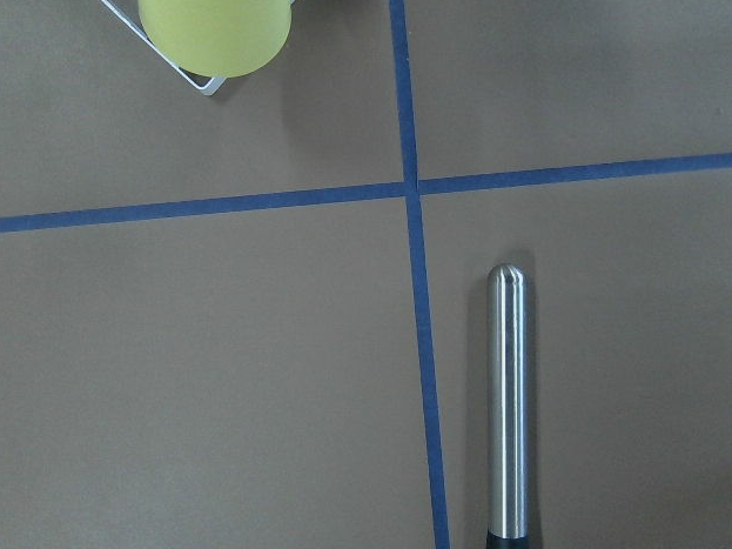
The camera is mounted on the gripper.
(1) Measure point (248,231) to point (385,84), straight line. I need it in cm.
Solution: Around 13.2 cm.
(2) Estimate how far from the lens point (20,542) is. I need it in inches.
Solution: Around 14.5 in.
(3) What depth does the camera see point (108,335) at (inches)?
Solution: Around 14.3 in.
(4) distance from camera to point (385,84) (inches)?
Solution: Around 14.1 in.
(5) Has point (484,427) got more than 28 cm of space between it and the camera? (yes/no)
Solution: Yes.
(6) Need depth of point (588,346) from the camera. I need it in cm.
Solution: Around 36.4 cm.
